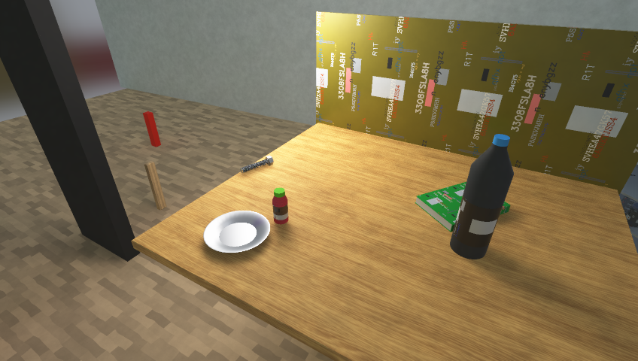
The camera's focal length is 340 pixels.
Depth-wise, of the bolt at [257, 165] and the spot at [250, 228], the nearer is the spot at [250, 228].
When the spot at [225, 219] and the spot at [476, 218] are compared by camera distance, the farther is the spot at [225, 219].
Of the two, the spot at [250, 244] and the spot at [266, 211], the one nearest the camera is the spot at [250, 244].
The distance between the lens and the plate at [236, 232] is 915mm.
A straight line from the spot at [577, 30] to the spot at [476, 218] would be 691mm long.
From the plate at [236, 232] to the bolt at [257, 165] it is 350mm.
